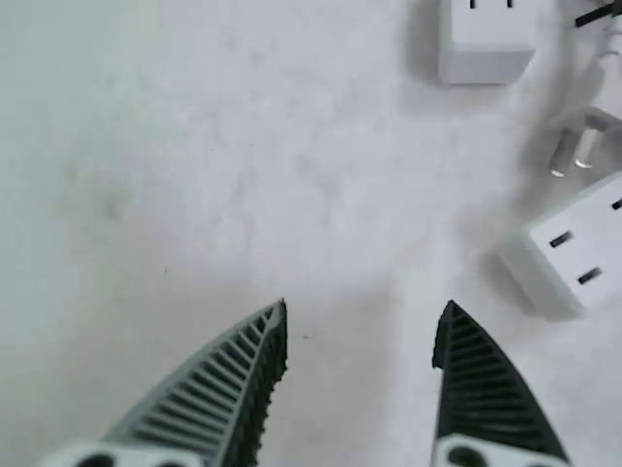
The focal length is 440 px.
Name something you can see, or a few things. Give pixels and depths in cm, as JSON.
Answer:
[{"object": "socket", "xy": [569, 258], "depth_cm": 11.9}]

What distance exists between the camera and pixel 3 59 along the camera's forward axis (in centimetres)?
19.9

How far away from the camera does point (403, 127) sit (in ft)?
0.520

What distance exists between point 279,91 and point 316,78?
0.050 ft

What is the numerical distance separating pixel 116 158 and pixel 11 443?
0.110m

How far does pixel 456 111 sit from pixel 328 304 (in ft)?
0.268

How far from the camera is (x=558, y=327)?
13.4 cm

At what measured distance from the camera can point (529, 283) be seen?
0.428 ft

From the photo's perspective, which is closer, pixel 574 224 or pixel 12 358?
pixel 574 224

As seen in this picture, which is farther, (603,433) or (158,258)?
(158,258)

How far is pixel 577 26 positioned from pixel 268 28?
115mm

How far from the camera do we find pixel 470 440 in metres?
0.078

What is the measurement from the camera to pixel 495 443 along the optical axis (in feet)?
0.257

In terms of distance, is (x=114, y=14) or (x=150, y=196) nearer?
(x=150, y=196)

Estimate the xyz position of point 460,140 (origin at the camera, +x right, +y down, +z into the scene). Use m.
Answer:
(0.052, -0.032, 0.154)

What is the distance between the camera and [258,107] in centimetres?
17.1

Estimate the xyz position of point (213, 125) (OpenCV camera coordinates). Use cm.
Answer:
(-3.8, -4.2, 17.2)

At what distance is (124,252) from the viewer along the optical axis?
16.5 cm
